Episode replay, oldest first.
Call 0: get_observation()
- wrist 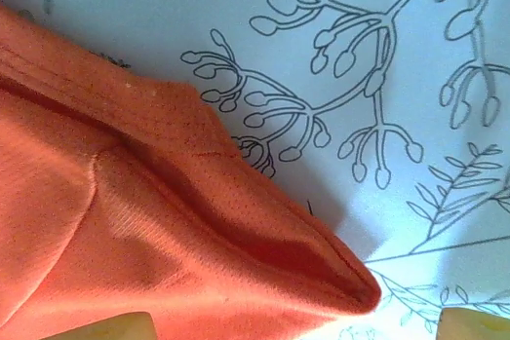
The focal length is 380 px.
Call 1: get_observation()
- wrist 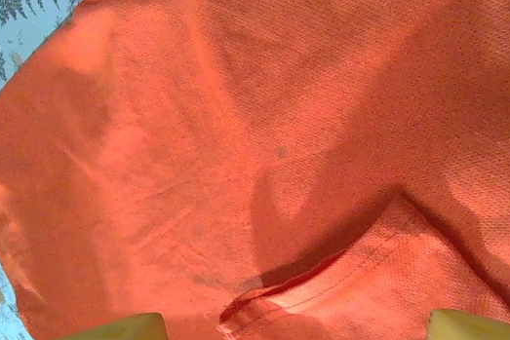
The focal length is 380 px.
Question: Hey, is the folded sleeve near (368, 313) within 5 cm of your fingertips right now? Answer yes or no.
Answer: No.

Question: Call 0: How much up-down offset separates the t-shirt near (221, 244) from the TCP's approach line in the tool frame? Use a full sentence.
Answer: The up/down move of the end effector in its own frame that lines it up with the t-shirt near (221, 244) is 1.9 cm up.

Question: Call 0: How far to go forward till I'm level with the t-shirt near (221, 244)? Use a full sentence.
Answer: Along the tool axis, the t-shirt near (221, 244) sits beyond the tool tip by 1.0 cm.

